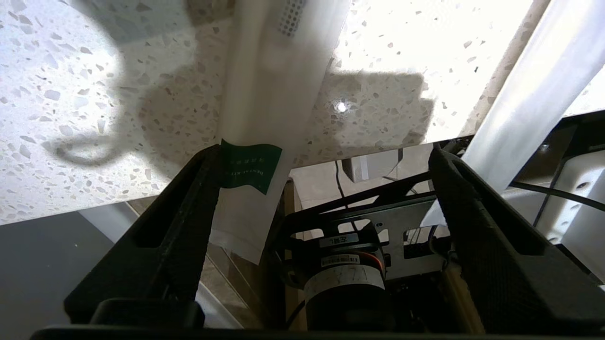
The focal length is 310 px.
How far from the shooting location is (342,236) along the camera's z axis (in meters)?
0.314

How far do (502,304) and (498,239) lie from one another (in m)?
0.016

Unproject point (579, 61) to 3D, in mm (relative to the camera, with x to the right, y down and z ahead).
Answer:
(105, -42, 117)

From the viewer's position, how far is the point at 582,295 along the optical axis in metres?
0.066

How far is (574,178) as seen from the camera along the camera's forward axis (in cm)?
29.7

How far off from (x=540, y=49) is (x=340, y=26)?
0.078 metres

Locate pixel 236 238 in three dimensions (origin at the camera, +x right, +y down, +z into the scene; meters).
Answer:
(-0.039, 0.038, 0.174)

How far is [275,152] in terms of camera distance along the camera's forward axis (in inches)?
5.62

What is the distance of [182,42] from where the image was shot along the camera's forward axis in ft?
0.370

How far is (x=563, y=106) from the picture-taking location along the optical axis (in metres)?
0.129

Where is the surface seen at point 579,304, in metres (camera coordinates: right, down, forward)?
(0.058, 0.028, 0.064)

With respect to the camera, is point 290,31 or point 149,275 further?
point 290,31

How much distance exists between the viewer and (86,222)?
19.87 inches

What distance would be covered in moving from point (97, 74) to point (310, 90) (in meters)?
0.084

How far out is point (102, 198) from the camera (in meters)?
0.164

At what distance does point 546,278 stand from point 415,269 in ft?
1.114

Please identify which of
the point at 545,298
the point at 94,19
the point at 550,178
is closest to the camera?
the point at 545,298

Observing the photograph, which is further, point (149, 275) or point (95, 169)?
point (95, 169)

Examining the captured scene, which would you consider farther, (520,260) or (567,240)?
(567,240)

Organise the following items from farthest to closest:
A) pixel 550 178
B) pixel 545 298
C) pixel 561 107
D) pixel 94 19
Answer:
1. pixel 550 178
2. pixel 561 107
3. pixel 94 19
4. pixel 545 298

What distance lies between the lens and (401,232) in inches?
12.91

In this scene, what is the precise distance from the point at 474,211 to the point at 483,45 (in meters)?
0.072

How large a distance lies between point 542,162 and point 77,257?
2.143 feet
